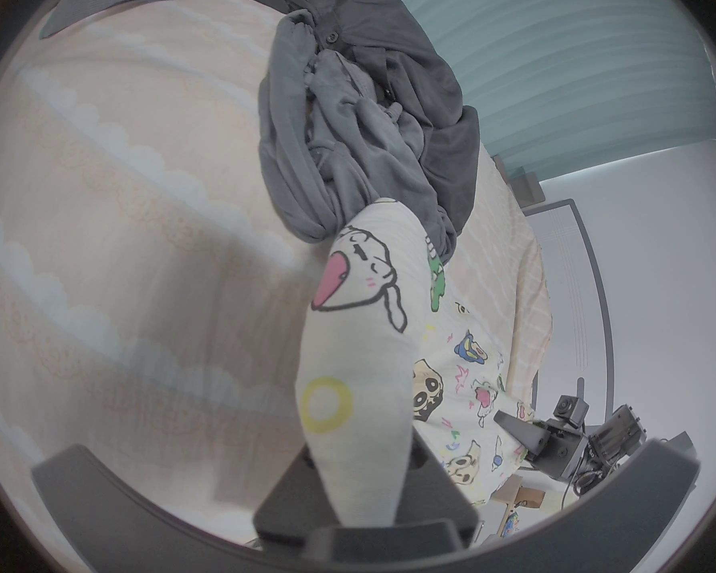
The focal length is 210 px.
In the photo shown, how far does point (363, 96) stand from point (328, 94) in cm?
4.4

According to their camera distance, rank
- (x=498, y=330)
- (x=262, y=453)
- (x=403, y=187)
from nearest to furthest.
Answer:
(x=262, y=453) < (x=403, y=187) < (x=498, y=330)

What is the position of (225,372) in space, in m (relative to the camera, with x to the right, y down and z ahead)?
(-0.062, 0.040, 0.083)

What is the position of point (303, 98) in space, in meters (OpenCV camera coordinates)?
(-0.034, -0.113, 0.096)

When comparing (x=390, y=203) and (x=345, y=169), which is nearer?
(x=345, y=169)

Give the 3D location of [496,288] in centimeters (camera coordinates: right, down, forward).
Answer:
(30.4, 0.6, 40.6)

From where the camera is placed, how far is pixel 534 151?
107.0 cm

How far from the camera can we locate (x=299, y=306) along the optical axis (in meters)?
0.115

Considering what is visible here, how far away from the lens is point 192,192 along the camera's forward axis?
0.269ft

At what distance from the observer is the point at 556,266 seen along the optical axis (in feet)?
3.187

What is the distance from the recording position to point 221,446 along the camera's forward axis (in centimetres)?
7.3

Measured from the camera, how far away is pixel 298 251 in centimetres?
11.9

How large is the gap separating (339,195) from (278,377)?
99 millimetres

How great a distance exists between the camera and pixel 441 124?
16.3 cm

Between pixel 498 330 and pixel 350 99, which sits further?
pixel 498 330

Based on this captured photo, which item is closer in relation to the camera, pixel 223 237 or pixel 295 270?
pixel 223 237

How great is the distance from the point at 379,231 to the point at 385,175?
34mm

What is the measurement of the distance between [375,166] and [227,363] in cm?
12.6

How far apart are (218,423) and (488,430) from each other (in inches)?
8.27

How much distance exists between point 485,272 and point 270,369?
0.400 m

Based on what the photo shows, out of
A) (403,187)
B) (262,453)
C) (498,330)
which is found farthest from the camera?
(498,330)

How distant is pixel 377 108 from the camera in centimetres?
10.4

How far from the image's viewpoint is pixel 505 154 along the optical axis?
1.209m
